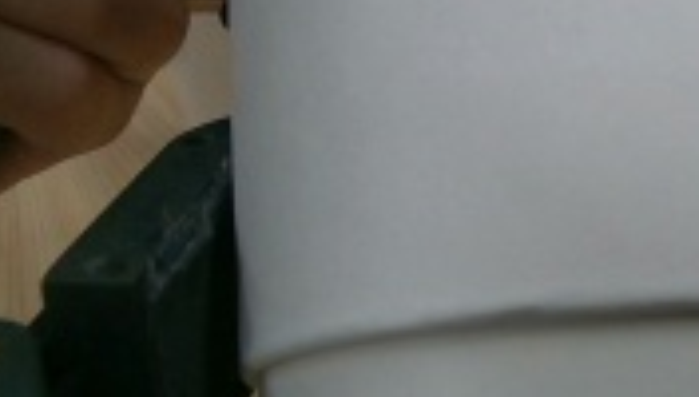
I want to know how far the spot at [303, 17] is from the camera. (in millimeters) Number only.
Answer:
70
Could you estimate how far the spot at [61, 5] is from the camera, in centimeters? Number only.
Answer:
13.2
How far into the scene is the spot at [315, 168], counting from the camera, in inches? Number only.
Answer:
2.7
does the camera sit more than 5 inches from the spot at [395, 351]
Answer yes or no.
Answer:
No.
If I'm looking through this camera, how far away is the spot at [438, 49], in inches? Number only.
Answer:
2.5
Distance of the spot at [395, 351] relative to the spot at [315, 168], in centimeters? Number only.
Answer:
1.5
